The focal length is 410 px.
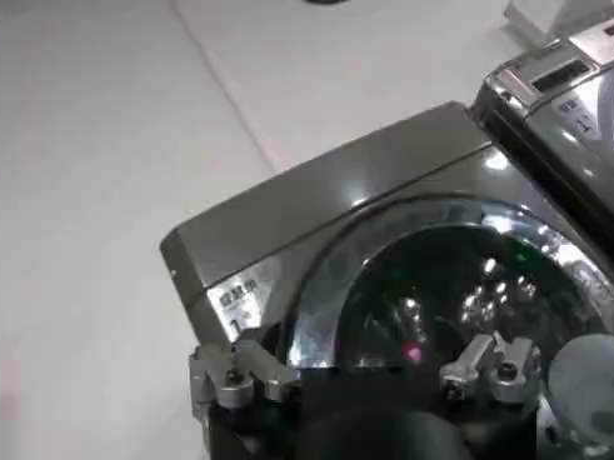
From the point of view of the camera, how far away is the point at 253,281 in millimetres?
679

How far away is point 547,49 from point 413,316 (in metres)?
0.73

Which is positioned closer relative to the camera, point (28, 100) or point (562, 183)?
point (562, 183)

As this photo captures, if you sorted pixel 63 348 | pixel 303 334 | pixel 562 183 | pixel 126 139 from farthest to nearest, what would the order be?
pixel 126 139
pixel 63 348
pixel 562 183
pixel 303 334

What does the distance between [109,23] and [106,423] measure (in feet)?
6.38

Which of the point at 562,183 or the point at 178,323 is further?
the point at 178,323

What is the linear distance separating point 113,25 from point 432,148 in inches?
82.05

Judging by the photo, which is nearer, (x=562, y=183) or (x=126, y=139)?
(x=562, y=183)

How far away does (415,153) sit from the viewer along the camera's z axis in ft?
2.64

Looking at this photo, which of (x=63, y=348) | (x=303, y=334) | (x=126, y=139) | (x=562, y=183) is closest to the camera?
(x=303, y=334)

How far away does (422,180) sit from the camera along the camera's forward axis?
0.77 metres

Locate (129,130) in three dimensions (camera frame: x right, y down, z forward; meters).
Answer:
(-0.768, -0.433, 1.872)

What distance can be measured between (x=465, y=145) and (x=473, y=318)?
349mm

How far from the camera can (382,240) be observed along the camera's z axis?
671 millimetres

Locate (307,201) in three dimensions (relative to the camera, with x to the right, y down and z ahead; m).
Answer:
(0.002, -0.051, 0.752)

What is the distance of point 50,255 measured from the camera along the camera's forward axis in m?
1.57

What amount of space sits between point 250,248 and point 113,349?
3.120 ft

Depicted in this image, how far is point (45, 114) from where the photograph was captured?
1.91 meters

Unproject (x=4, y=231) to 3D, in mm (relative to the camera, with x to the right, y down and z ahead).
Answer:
(-1111, 8, 1615)

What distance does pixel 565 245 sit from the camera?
67.0 centimetres

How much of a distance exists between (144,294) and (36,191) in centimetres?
64.8

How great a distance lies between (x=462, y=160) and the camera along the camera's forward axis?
0.80 metres

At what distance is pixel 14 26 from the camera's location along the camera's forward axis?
86.13 inches
